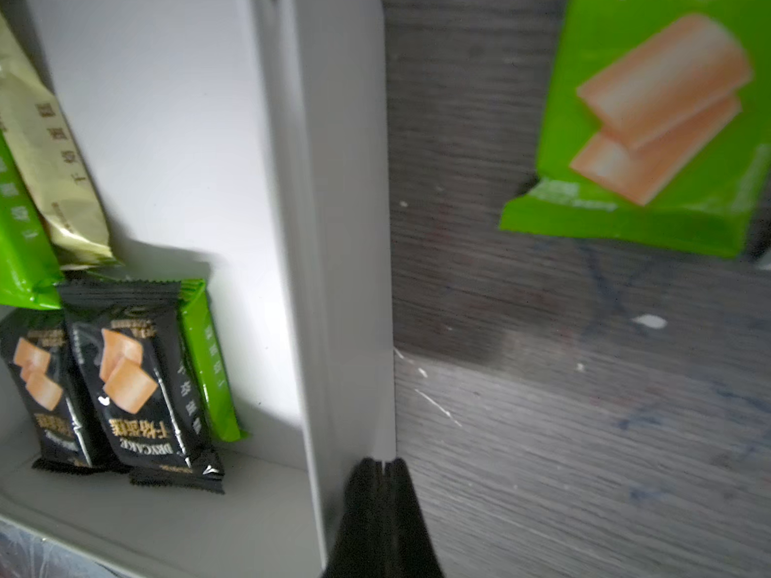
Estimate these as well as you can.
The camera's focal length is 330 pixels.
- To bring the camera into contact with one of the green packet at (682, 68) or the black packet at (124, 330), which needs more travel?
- The black packet
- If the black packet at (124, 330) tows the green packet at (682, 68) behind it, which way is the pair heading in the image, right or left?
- Left
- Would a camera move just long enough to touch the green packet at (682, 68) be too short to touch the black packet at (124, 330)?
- Yes
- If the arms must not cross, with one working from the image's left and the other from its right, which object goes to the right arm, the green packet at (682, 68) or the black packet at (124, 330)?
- The green packet
